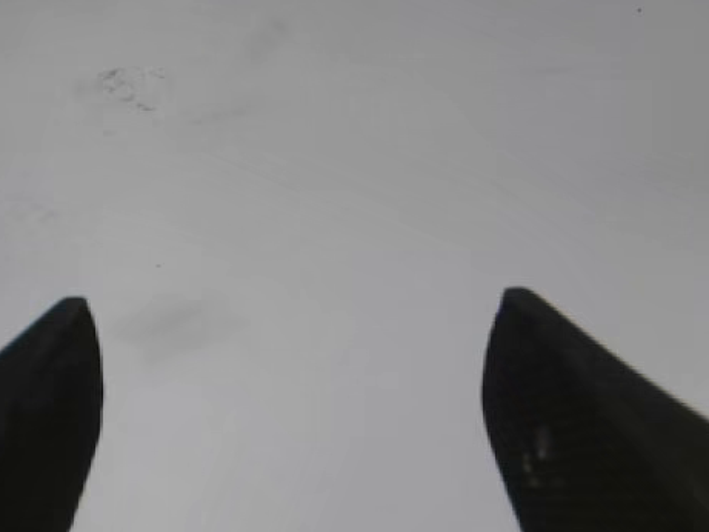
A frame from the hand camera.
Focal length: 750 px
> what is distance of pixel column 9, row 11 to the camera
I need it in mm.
514
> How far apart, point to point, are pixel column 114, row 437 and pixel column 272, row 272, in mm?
110
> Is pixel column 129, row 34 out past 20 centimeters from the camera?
Yes.
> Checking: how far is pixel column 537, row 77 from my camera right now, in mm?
467
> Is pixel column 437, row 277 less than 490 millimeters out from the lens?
Yes.
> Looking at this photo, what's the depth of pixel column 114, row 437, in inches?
13.6
